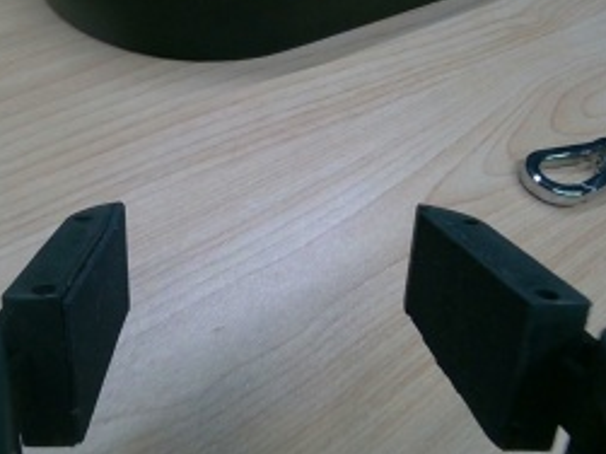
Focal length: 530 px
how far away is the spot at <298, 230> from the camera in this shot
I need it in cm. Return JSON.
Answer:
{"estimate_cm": 16.5}
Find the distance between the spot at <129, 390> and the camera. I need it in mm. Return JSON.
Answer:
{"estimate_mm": 124}
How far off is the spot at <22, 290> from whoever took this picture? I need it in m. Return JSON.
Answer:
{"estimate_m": 0.064}
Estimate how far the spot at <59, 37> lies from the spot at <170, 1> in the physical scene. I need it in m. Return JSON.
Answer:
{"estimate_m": 0.053}
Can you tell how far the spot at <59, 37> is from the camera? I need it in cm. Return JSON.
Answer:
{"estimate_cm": 20.2}
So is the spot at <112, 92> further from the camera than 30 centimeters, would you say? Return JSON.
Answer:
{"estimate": false}
